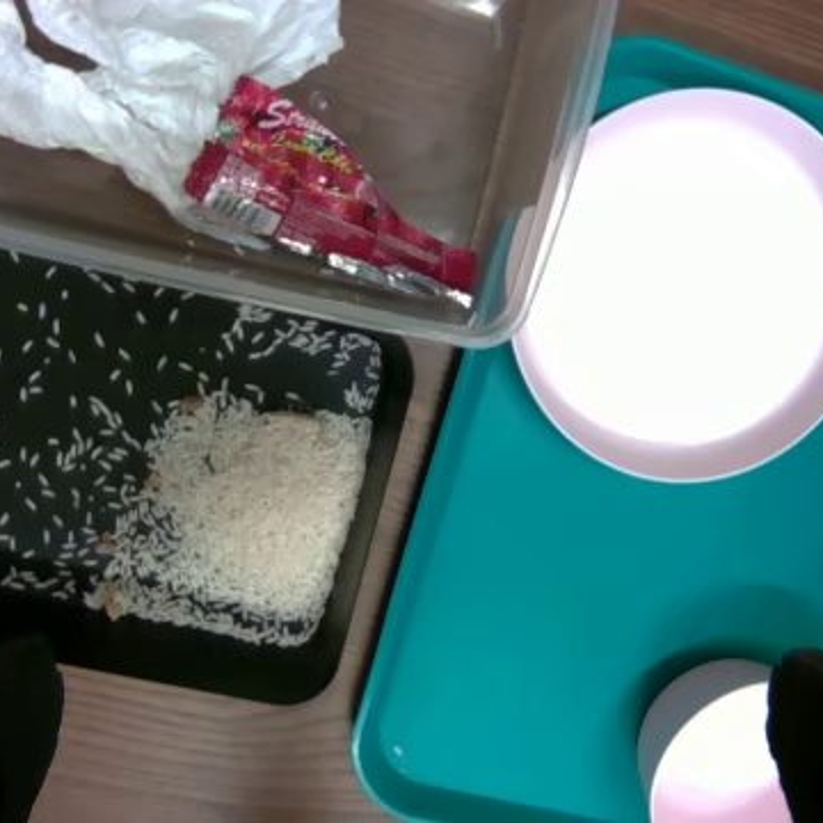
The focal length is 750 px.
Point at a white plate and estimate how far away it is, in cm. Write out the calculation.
Position in the image: (693, 339)
Endpoints: (642, 477), (777, 105)
Size in the image = sqrt((777 - 642)^2 + (477 - 105)^2) = 396 px
Real size: about 18.6 cm
Distance from the camera = focal length * real size / size in the image = 750 * 18.6 / 396 = 35.2 cm
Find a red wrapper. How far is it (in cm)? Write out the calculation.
Position in the image: (282, 184)
Endpoints: (215, 142), (474, 272)
Size in the image = sqrt((474 - 215)^2 + (272 - 142)^2) = 290 px
Real size: about 12.4 cm
Distance from the camera = focal length * real size / size in the image = 750 * 12.4 / 290 = 32.1 cm
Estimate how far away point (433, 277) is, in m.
0.324
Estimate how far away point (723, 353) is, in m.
0.379
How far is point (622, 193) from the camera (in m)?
0.357
